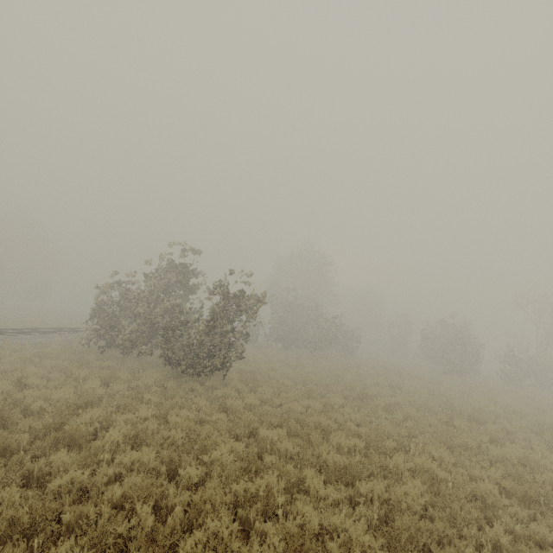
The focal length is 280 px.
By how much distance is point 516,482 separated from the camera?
6406 mm

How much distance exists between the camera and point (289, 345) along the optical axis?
106ft

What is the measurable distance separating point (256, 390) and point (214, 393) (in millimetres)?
2483

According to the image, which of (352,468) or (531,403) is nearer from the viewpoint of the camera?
(352,468)

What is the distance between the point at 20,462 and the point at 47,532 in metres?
2.40

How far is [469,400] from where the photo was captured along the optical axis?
53.0ft

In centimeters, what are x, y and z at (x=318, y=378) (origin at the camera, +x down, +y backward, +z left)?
(616, -1662, -252)

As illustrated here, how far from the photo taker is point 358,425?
1045cm

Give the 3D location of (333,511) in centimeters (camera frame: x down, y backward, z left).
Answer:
(427, -504, -103)

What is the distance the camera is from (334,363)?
86.8 feet

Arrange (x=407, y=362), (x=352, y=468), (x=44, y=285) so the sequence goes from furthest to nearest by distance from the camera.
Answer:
(x=44, y=285) → (x=407, y=362) → (x=352, y=468)

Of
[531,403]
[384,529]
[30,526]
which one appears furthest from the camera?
[531,403]

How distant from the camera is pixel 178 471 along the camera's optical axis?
5559 mm

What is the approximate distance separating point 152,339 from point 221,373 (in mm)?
4652

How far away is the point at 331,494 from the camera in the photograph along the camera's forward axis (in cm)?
561

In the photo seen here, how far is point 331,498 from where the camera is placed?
549 cm

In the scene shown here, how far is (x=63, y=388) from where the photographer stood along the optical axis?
9117 millimetres

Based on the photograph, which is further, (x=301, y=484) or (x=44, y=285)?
(x=44, y=285)

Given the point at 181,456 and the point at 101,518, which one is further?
the point at 181,456

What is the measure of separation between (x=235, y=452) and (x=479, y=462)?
24.4 ft

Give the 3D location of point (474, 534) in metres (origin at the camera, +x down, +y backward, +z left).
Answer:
(4.64, -4.98, -3.57)

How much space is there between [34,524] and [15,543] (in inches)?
20.6
